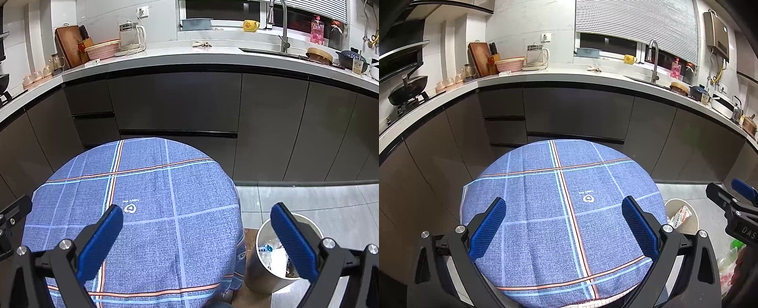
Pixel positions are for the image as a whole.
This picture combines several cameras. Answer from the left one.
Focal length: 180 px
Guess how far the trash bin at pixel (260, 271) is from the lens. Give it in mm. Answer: About 361 millimetres.
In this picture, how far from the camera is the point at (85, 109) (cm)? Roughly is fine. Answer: Close to 98 centimetres.
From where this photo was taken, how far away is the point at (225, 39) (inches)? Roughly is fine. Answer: 44 inches, roughly.
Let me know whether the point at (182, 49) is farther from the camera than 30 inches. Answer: yep
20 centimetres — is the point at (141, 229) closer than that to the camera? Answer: nope
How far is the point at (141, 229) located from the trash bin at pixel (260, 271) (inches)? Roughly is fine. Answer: The distance is about 12 inches.
